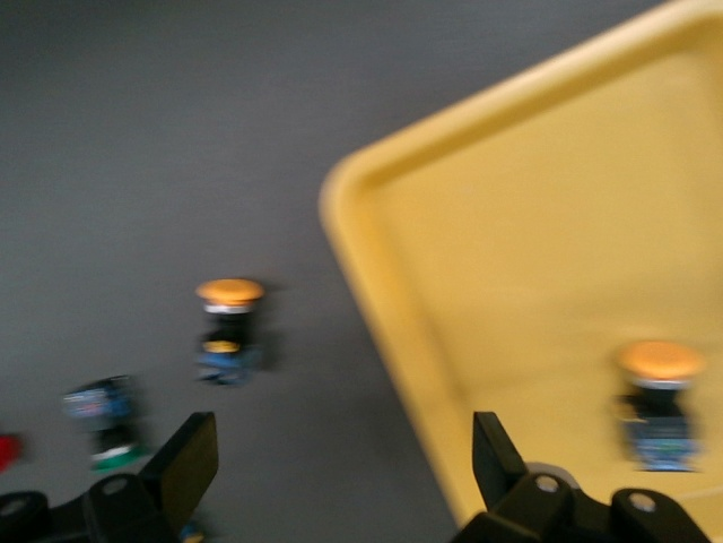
**Has the yellow button near [659, 402] got more than 500 mm of space between it and the camera? (yes/no)**
No.

**Find which of pixel [546, 67] and pixel [281, 111] lies farther from the camera.**
Pixel [281, 111].

**What's the distance from my viewpoint to pixel [513, 375]?**
316 mm.

**does the camera sit more than 200 mm from pixel [254, 286]
(yes/no)**
Yes.

**Please tell me the depth of pixel [512, 95] as seen from the camera.**
255 mm.

**Can you measure the yellow button near [659, 402] to pixel [224, 194]?**
333 mm.

**From where this photo was taken, how far away is pixel [98, 222]?**
367 mm.

